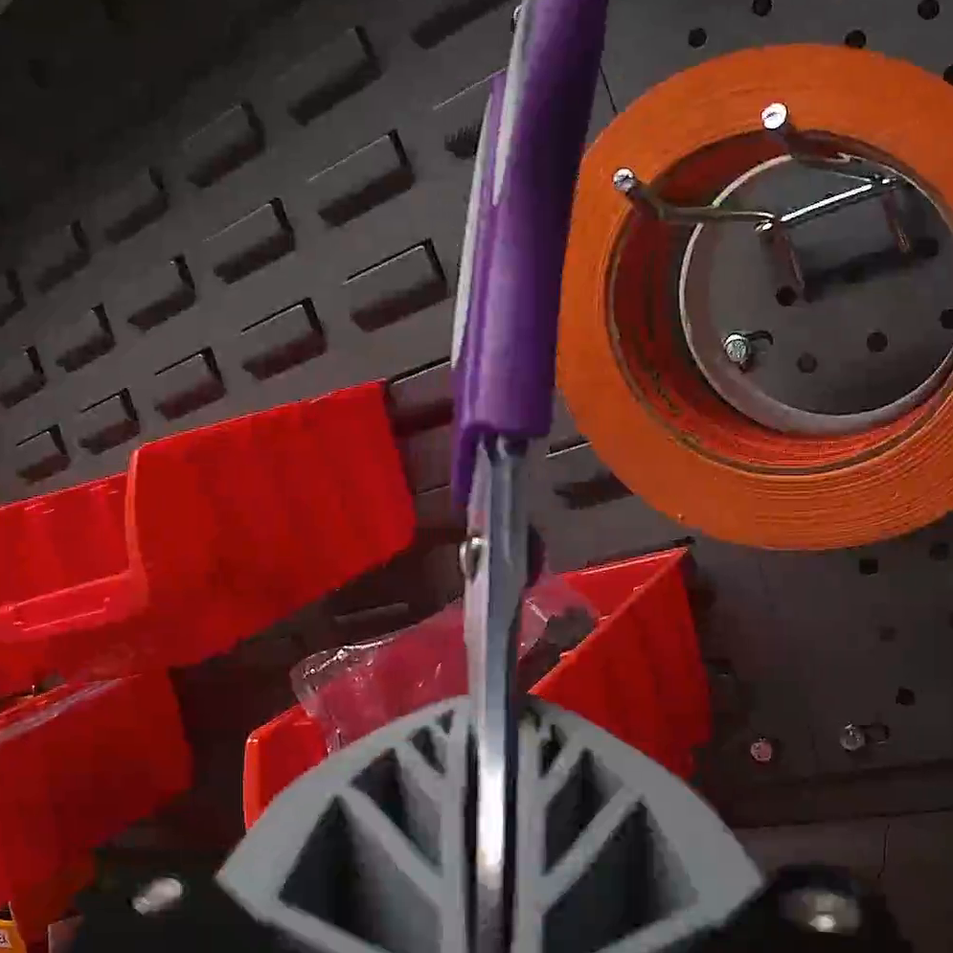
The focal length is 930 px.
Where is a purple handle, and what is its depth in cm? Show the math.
Pixel: (533, 144)
Endpoints: (469, 214), (568, 227)
Size in pixels = √((568 − 469)² + (227 − 214)²) = 100 px
True size ≈ 1.4 cm
Distance from the camera = focal length × true size / size in pixels = 930 × 1.4 / 100 = 13.0 cm
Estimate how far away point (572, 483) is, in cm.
38.3
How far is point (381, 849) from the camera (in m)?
0.090
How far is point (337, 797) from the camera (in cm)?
9.5
